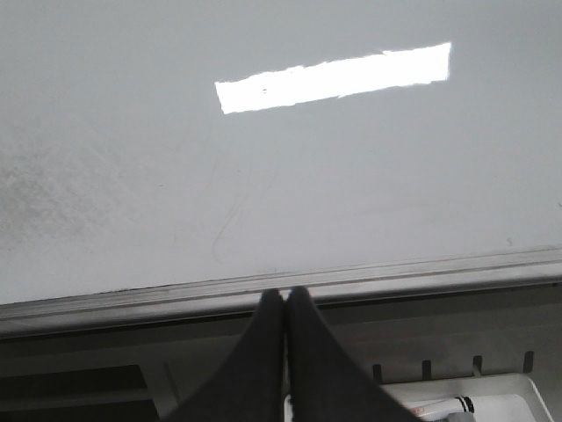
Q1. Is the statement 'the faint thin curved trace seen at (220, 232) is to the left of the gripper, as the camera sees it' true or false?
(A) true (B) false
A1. A

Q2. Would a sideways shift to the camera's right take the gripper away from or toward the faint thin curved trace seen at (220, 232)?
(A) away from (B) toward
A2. A

